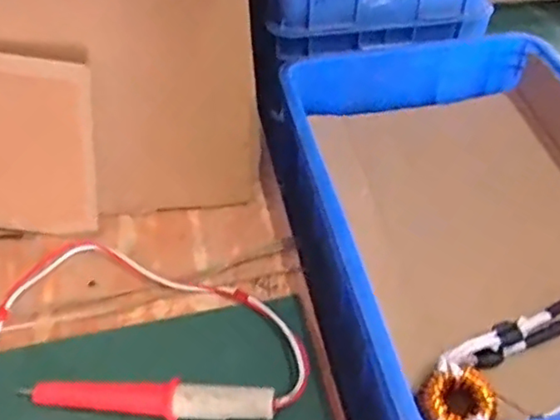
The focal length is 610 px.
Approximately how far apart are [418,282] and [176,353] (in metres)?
0.344

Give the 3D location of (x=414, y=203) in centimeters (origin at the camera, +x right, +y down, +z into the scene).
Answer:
(19.7, -1.0, 88.7)

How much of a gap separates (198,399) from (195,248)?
23.6 cm

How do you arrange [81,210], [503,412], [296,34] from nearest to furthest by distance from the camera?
[503,412], [81,210], [296,34]

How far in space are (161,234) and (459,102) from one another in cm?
50.6

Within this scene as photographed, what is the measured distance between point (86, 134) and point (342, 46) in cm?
52.5

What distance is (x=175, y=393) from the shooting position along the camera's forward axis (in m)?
0.610

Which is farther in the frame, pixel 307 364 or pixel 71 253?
pixel 71 253

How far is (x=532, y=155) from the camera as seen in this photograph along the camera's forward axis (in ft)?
2.931

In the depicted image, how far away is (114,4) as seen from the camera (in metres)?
0.717

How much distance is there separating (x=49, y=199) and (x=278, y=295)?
1.015 ft

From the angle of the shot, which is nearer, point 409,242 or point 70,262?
point 70,262

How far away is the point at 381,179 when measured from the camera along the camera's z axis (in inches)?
35.35

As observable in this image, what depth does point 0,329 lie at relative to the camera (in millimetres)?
646

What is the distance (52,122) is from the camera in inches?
28.67

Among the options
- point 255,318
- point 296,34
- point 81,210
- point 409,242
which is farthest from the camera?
point 296,34

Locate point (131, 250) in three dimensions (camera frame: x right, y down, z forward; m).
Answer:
(-0.188, 0.052, 0.783)

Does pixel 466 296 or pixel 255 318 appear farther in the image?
pixel 466 296

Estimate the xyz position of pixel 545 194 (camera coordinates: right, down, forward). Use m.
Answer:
(0.375, -0.022, 0.856)

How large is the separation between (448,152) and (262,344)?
0.442 meters

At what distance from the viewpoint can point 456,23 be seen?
1055 millimetres

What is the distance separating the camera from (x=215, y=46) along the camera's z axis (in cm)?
79.1

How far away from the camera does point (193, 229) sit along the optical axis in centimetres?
80.8
